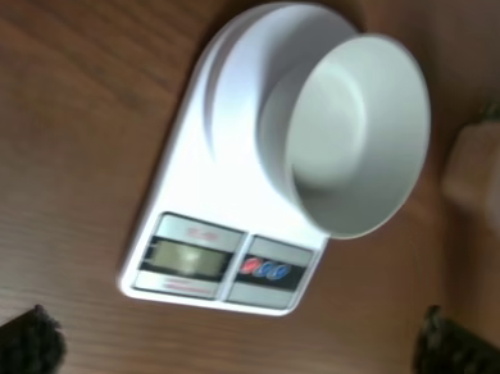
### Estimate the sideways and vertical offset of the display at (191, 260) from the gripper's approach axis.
left: 33 millimetres / down: 92 millimetres

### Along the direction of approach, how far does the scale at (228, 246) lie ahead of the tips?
about 173 millimetres

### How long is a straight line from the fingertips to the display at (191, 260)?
about 186 millimetres

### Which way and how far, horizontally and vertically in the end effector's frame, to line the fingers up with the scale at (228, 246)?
left: 9 millimetres / down: 91 millimetres

